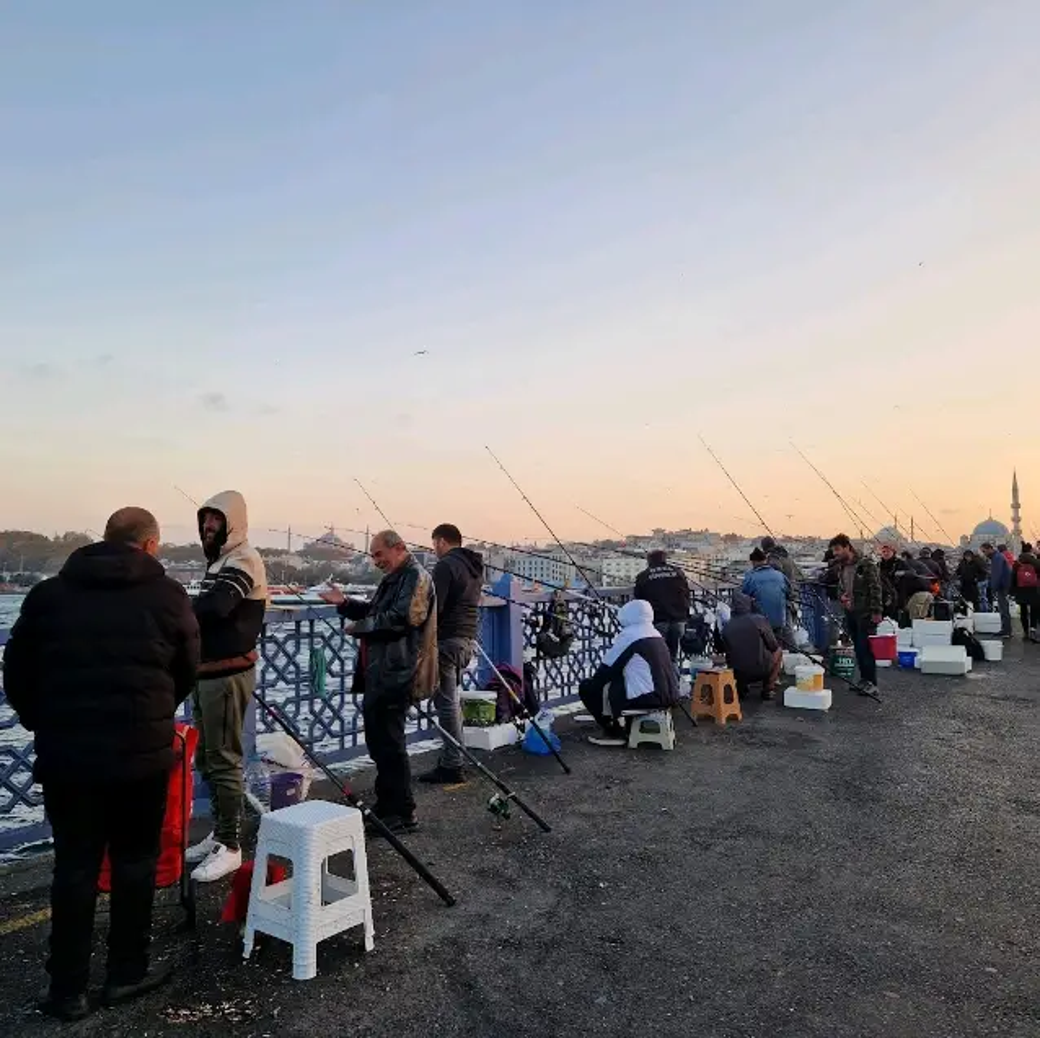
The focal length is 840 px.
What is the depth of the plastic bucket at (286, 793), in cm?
547.7
